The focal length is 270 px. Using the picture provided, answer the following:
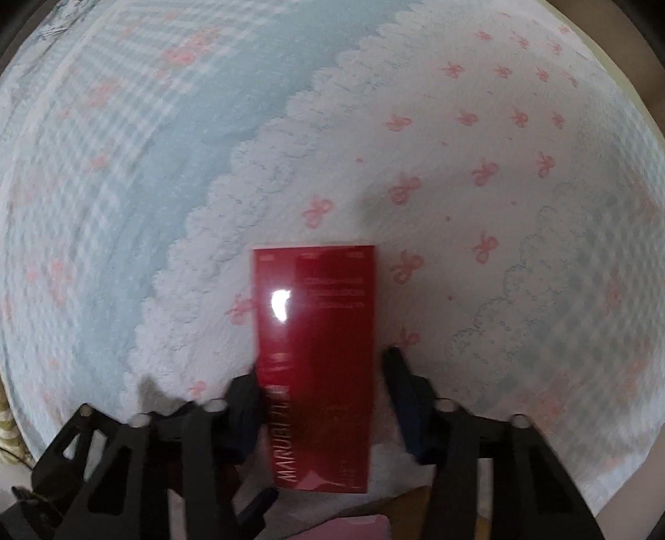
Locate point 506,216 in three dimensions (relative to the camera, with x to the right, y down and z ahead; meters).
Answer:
(0.081, -0.026, 0.104)

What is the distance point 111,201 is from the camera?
0.127 meters

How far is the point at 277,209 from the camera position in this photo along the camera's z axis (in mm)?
116

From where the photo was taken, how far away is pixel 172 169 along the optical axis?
0.121 meters

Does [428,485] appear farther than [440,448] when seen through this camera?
Yes

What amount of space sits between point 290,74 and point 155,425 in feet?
0.551

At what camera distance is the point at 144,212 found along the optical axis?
0.407 ft

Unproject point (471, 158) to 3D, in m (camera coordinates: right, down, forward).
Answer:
(0.065, -0.053, 0.105)

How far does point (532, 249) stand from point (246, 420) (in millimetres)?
140

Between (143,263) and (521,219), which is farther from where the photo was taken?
(143,263)

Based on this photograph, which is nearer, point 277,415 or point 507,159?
point 277,415

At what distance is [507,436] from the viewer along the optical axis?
55mm

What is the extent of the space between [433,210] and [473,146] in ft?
0.137

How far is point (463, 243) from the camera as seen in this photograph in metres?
0.106

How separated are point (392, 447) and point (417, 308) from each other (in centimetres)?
7.3

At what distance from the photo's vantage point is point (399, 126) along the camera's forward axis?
0.109m

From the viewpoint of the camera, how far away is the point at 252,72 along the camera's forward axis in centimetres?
11.6
